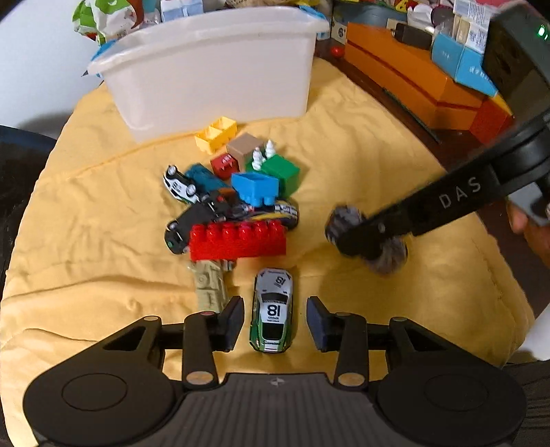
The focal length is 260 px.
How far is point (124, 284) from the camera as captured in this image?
19.2cm

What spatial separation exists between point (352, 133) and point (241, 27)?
0.18 m

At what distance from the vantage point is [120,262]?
0.20 m

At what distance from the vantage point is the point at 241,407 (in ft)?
0.16

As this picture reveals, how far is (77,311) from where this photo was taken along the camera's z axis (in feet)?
0.58

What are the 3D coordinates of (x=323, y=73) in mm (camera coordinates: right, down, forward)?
(89, -316, 390)

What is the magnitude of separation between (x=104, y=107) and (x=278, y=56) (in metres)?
0.37

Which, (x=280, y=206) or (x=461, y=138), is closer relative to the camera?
(x=280, y=206)

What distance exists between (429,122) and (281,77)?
27.2 centimetres

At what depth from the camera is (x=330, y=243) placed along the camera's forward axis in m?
0.21

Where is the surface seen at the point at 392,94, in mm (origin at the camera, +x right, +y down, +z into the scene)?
(214, -274, 373)

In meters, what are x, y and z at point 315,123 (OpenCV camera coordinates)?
(0.052, -0.156, 0.301)

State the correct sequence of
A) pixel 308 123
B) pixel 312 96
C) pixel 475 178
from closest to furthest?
1. pixel 475 178
2. pixel 308 123
3. pixel 312 96

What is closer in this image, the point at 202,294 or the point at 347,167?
the point at 202,294

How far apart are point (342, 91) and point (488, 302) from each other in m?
0.35

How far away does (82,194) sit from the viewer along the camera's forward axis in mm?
248

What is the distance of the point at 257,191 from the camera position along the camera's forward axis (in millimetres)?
209

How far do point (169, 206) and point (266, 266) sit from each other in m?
0.12

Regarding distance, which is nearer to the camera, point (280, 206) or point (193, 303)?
point (193, 303)

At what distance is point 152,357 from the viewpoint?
72mm

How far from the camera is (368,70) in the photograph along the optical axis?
1.494 ft

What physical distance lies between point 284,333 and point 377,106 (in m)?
0.34

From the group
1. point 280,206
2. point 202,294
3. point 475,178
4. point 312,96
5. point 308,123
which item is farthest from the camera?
point 312,96
